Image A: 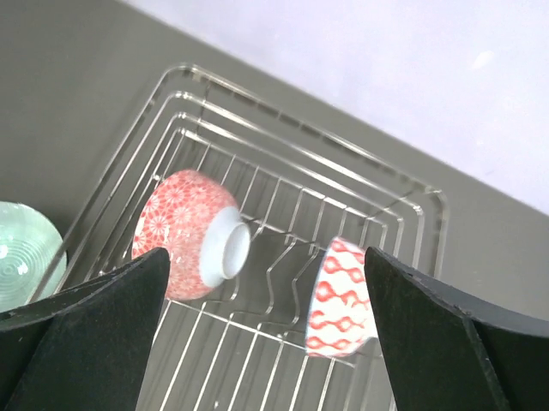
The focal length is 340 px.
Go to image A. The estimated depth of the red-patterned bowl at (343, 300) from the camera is 27 centimetres.
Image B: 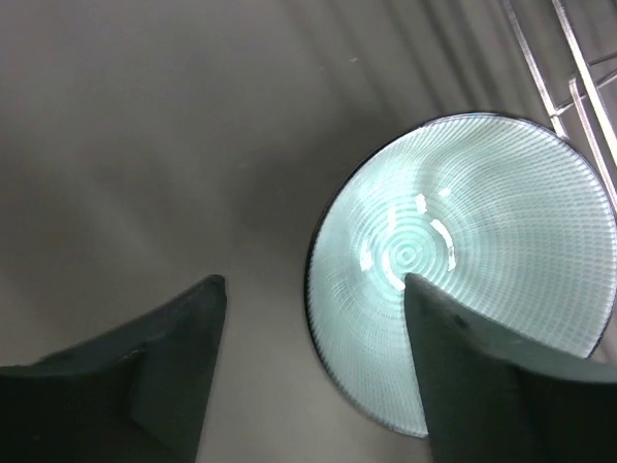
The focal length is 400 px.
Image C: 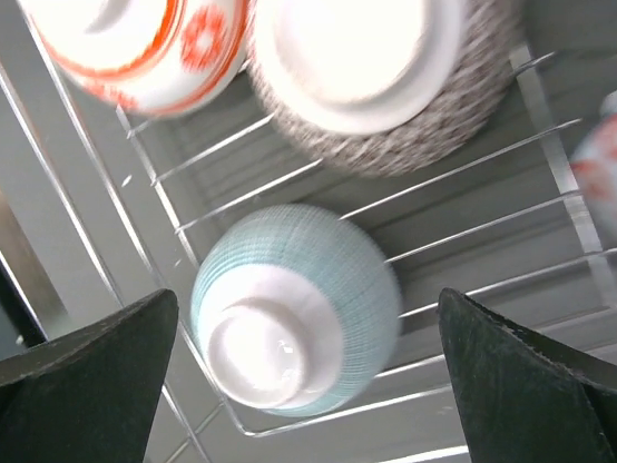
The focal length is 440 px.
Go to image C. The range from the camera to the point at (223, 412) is 31 centimetres.
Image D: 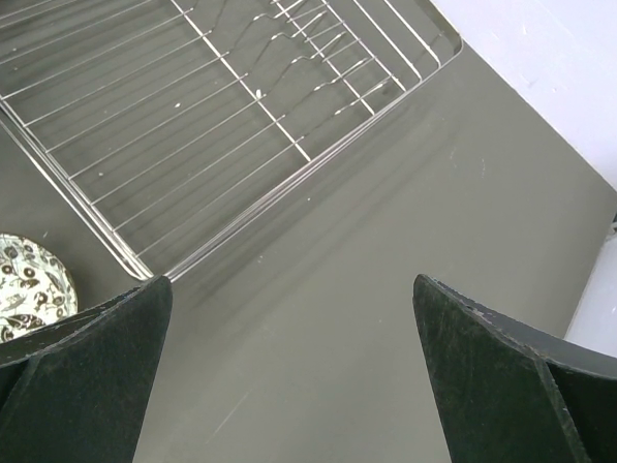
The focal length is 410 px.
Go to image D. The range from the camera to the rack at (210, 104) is 43 centimetres.
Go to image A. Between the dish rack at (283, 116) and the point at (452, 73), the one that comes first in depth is the point at (452, 73).
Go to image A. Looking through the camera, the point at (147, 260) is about 13 centimetres away.
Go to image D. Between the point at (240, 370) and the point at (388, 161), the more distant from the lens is the point at (388, 161).
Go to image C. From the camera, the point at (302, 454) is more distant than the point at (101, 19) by 12 centimetres.
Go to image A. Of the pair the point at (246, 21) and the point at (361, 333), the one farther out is the point at (246, 21).
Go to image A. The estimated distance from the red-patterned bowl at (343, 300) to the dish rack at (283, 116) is 27 centimetres.
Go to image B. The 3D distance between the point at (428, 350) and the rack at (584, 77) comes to 16 centimetres.
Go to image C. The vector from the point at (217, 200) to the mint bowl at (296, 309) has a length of 11 centimetres.
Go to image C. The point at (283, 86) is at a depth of 16 centimetres.
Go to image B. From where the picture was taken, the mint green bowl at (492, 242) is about 17 centimetres away.
